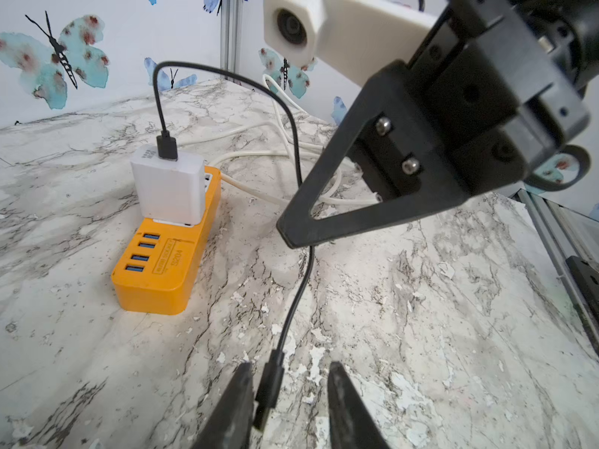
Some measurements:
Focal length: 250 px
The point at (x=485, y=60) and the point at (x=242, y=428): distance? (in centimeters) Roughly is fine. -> 14 cm
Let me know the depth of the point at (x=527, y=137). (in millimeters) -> 84 mm
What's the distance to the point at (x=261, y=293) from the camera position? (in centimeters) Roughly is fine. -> 23 cm
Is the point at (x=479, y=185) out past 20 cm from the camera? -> no
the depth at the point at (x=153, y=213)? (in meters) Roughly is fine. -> 0.21 m
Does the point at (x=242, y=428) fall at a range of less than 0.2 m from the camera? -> yes
